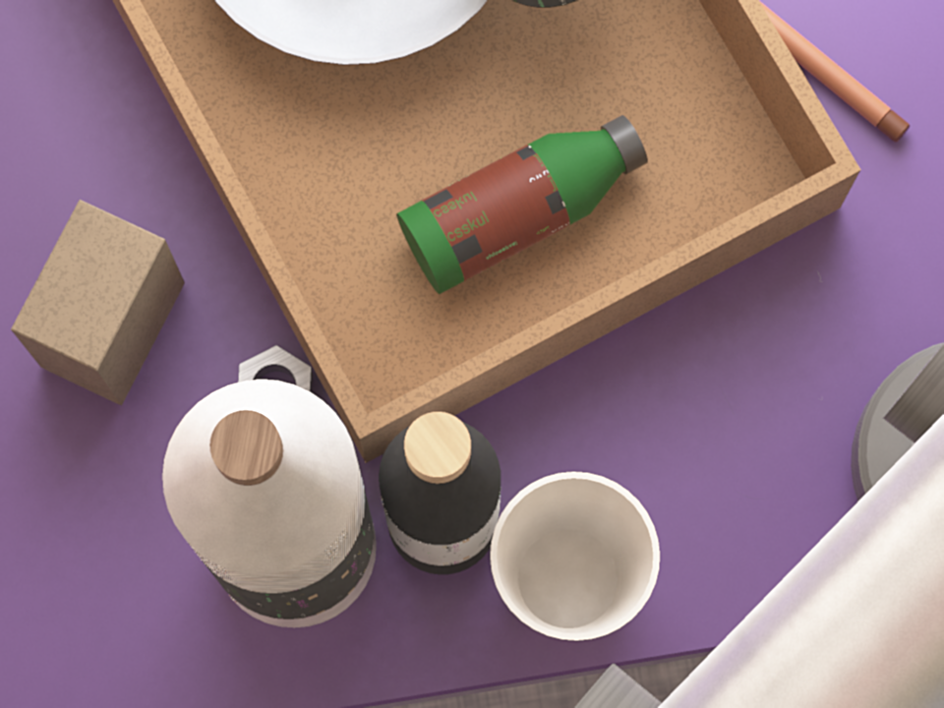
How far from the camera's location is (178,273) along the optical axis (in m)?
1.376

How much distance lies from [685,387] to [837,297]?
9.9 cm

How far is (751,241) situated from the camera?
1.367 metres

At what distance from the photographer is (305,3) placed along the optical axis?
1.428m

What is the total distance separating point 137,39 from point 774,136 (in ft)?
1.174

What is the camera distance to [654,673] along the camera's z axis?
2026mm

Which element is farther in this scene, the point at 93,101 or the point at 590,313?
the point at 93,101

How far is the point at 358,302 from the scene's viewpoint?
4.586ft

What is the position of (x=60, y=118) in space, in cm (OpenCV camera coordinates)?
(-23.1, -13.2, 142.3)

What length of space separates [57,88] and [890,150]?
46.8 centimetres

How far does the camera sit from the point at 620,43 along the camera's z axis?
143.0 centimetres

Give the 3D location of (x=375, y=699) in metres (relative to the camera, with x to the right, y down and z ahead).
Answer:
(-0.052, 0.184, 1.355)

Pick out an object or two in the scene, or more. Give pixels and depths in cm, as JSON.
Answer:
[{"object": "box", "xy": [99, 302], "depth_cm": 130.3}, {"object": "bottle", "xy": [441, 494], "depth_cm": 119.1}]

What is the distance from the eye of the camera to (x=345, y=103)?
142.2 centimetres

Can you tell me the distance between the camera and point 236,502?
3.601ft

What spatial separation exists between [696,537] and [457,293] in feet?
0.614
